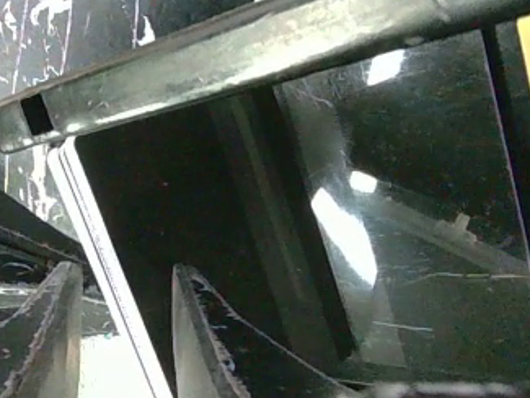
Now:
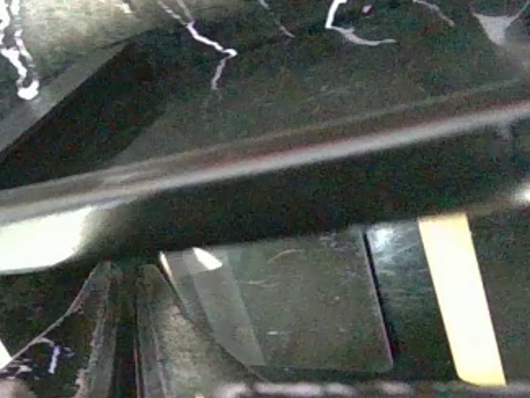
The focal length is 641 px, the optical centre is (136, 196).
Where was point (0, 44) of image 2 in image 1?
out of view
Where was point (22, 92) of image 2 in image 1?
out of view
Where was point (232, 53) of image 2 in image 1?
out of view
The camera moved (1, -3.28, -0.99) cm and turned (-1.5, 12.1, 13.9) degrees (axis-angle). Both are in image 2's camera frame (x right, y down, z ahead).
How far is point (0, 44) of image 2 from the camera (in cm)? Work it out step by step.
In image 1: out of view, so can't triangulate
Depth ≈ 16.4 cm
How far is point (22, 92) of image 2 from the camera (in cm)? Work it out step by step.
In image 1: out of view, so can't triangulate
Depth ≈ 17.0 cm
